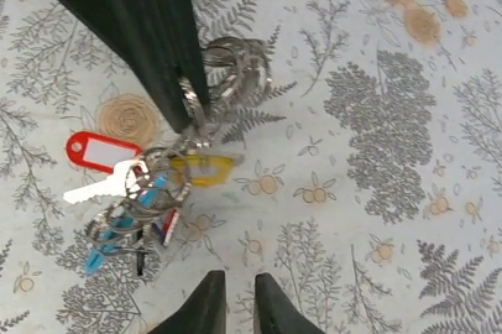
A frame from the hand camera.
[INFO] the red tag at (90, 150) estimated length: 0.035 meters
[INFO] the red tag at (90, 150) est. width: 0.021 meters
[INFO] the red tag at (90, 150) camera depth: 0.298 meters
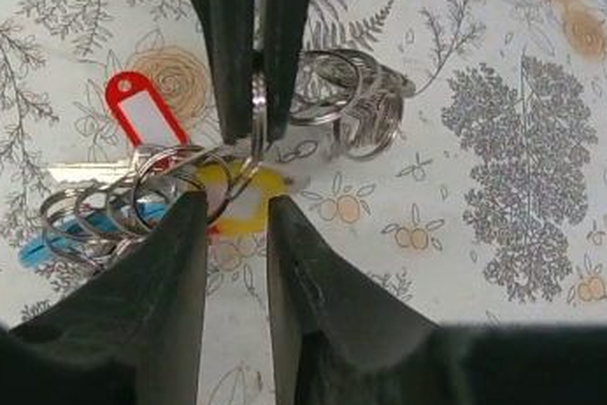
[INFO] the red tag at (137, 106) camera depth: 0.299 meters
